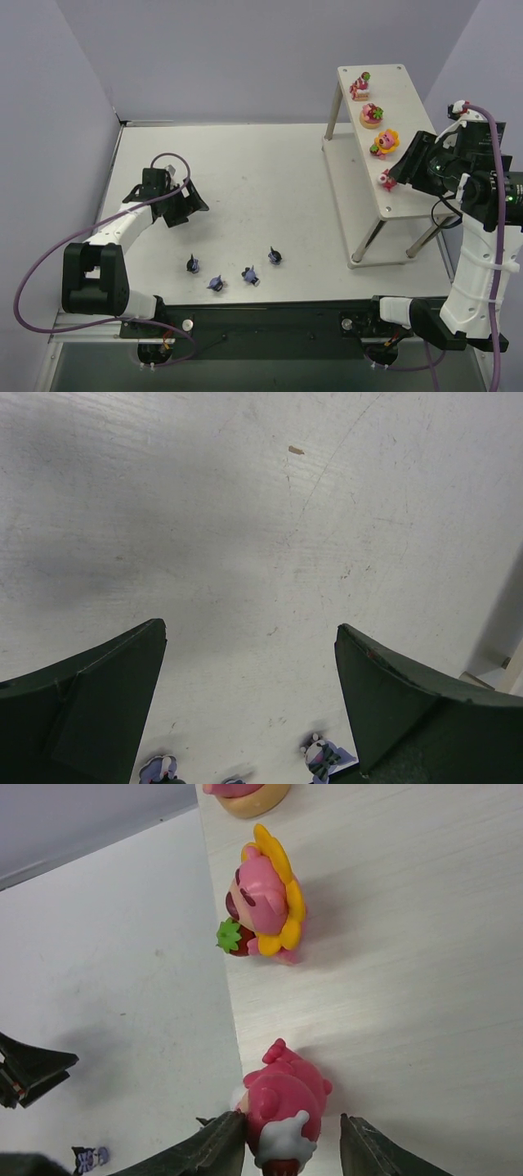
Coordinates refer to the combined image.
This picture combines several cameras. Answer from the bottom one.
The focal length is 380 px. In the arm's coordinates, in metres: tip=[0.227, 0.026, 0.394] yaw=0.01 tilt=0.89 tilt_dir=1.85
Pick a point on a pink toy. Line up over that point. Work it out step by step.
Pink toy: pixel (283, 1104)
Where the gripper would land: (281, 1059)
Offset right in the picture ≈ 0.008 m
Offset up in the picture ≈ -0.012 m
Picture right, in the arm's axes = (cos(yaw), sin(yaw)) = (cos(0.01), sin(0.01)) = (1.000, 0.010)
Picture up, in the arm's axes = (-sin(yaw), cos(yaw)) = (-0.010, 1.000)
Move = offset right * picture right + offset up * picture up = 0.008 * (1.000, 0.010) + (-0.012) * (-0.010, 1.000) = (0.008, -0.012) m
Goal = tip + move = (0.227, 0.026) + (0.008, -0.012) = (0.235, 0.014) m
Distance to move = sqrt(0.008^2 + (-0.012)^2) = 0.014 m
Lined up to begin with (within 0.02 m)? 0.014 < 0.02, so yes
